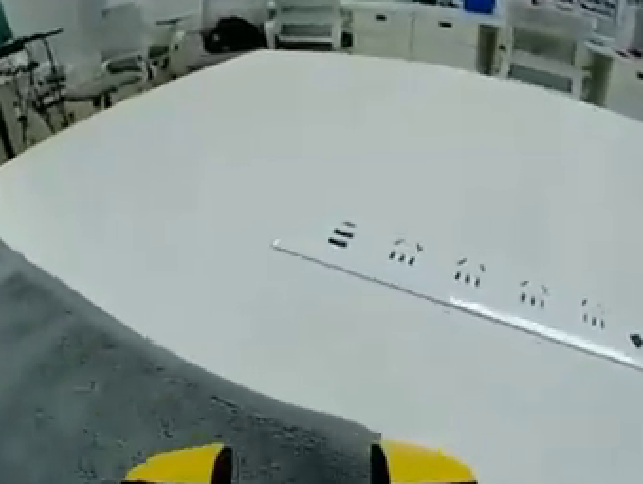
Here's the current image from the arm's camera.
The point at x=501, y=391 appears at a camera distance of 0.16m.
The point at x=528, y=295 appears at a camera distance of 0.22m.
The point at x=361, y=147 appears at a camera distance of 0.38m.
The point at x=585, y=0 appears at a camera distance of 3.75m.
